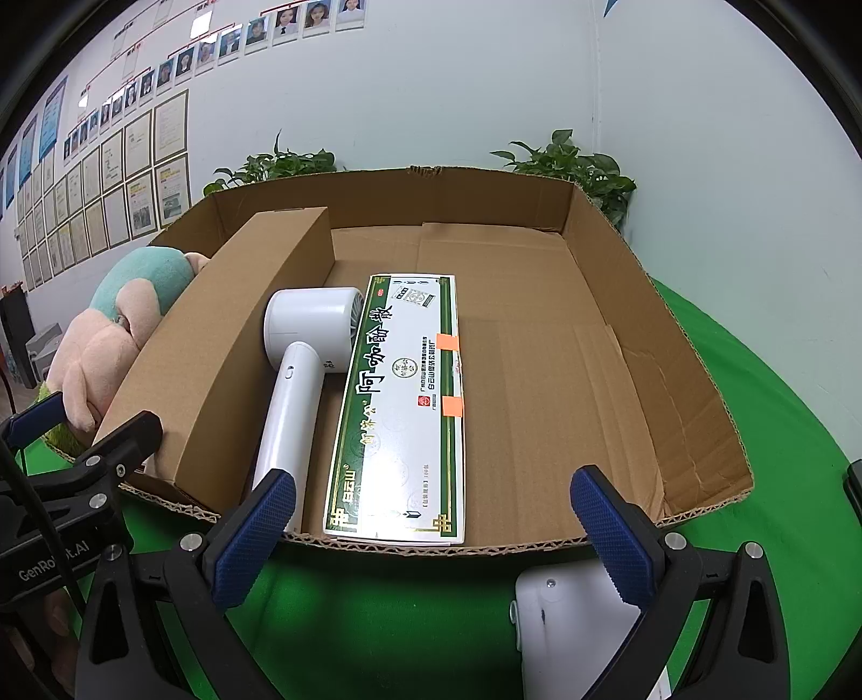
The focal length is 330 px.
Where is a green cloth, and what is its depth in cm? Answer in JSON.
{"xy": [330, 623], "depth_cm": 12.0}
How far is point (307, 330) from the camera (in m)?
0.190
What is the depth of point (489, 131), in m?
0.924
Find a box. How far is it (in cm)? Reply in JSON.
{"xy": [396, 470], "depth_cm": 14.4}
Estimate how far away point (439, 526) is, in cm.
12.8
